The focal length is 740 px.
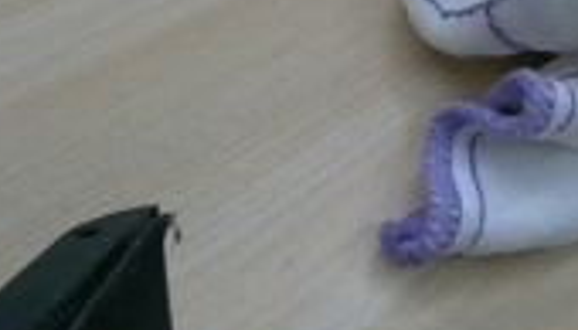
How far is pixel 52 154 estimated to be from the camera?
147 mm

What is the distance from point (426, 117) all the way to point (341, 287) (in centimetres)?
4.8

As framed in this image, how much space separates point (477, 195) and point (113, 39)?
0.085 meters

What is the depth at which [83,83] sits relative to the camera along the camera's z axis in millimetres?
158

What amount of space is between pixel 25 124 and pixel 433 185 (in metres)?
0.079

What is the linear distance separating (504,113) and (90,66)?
8.6 cm

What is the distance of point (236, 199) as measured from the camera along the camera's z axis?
5.71 inches

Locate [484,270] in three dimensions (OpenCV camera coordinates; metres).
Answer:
(0.038, 0.021, 0.141)

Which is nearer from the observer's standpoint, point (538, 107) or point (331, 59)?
point (538, 107)

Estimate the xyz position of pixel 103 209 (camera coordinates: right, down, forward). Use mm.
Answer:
(-33, 8, 141)

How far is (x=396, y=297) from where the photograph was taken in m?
0.135

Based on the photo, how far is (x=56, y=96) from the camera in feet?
0.510

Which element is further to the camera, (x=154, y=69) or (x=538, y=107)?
(x=154, y=69)

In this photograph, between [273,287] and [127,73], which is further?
[127,73]

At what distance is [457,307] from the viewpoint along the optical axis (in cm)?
13.5

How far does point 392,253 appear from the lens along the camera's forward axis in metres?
0.138

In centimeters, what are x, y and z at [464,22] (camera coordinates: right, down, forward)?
(3.7, -3.0, 15.4)

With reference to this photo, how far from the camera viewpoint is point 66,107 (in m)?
0.154

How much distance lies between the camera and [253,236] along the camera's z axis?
5.52 inches

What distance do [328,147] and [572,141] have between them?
0.050 meters

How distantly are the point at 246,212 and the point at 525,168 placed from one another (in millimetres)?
56
